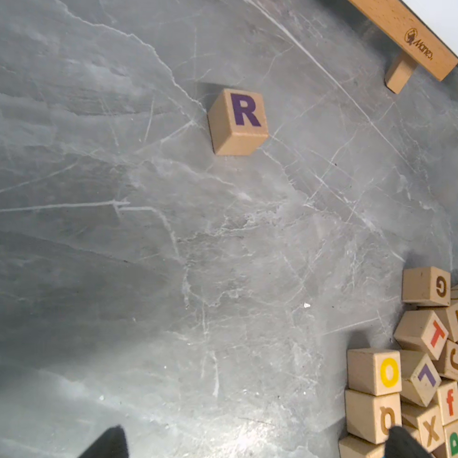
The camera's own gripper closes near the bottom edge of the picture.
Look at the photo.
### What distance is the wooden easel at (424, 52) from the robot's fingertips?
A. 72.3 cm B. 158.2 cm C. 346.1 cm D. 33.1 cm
D

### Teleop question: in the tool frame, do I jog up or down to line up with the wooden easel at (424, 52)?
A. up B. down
A

